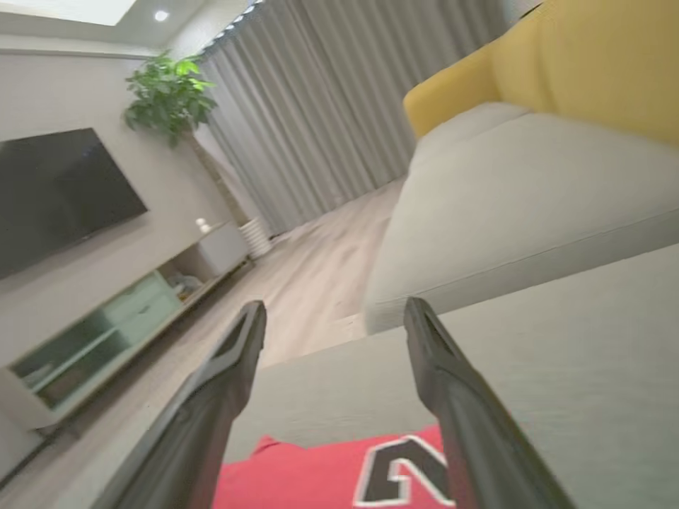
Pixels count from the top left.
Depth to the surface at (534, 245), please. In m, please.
0.5
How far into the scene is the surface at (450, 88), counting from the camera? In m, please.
2.5
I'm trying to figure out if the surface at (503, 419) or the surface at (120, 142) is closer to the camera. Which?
surface at (503, 419)
